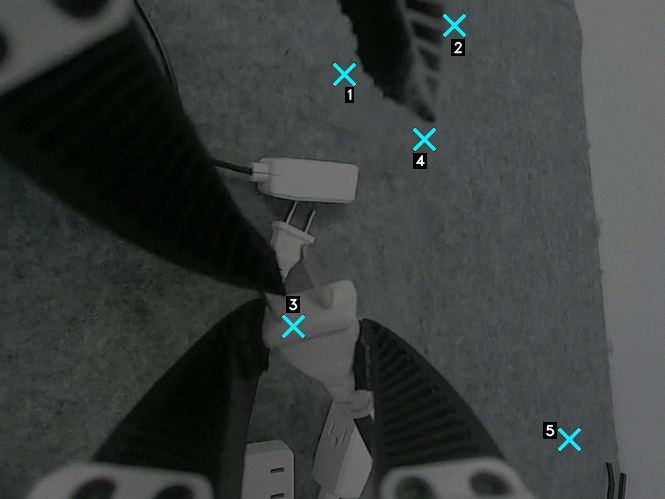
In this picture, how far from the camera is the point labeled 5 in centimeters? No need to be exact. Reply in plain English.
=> Approximately 41 cm.
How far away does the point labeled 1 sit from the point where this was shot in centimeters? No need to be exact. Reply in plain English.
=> Looks like 29 cm.
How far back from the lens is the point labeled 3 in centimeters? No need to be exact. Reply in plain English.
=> It's roughly 11 cm from the lens.
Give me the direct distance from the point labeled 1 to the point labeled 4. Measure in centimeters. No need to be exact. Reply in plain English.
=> I'd say 7 cm.
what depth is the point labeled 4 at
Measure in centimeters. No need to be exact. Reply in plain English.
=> That's 33 cm.
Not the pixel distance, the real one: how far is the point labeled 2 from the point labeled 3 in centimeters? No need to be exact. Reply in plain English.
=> I'd say 32 cm.
